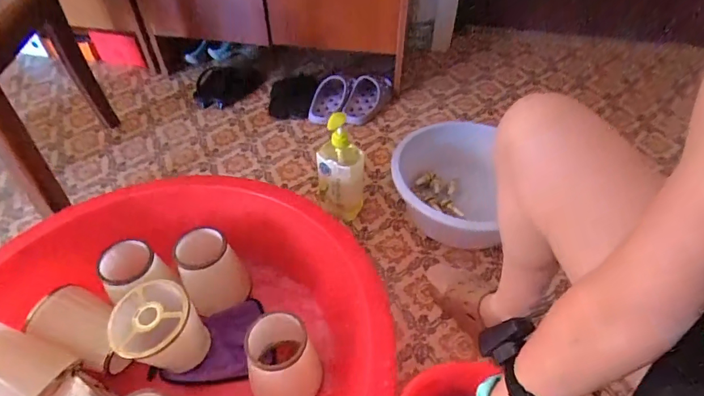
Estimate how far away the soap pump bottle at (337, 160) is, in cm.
92.4
